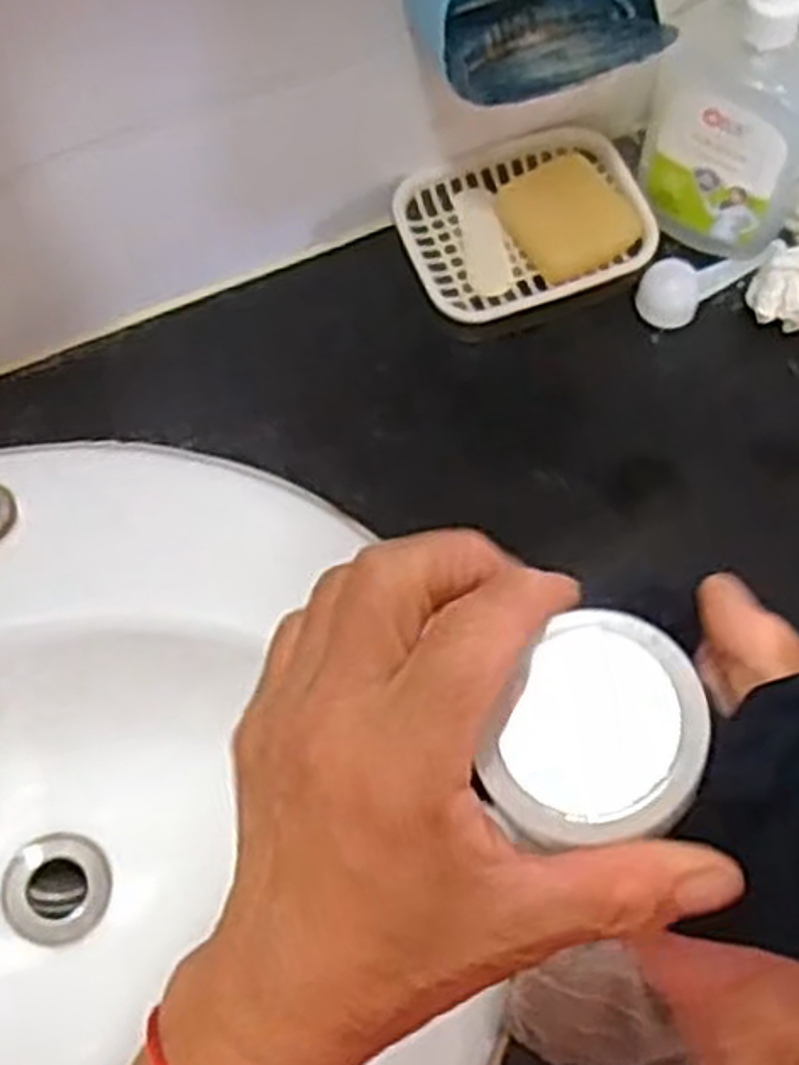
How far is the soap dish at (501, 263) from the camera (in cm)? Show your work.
Opposite edges: (411, 264), (639, 185)
Physical span: about 14.0 cm
Span in the image = sqrt((639 - 411)^2 + (264 - 185)^2) = 241 px
Focal length: about 1170 px
Depth = focal length * physical span / span in the image = 1170 * 14.0 / 241 = 68.0 cm
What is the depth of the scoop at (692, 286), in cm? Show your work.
Opposite edges: (658, 331), (774, 241)
Physical span: about 8.4 cm
Span in the image = sqrt((774 - 658)^2 + (331 - 241)^2) = 147 px
Depth = focal length * physical span / span in the image = 1170 * 8.4 / 147 = 66.9 cm
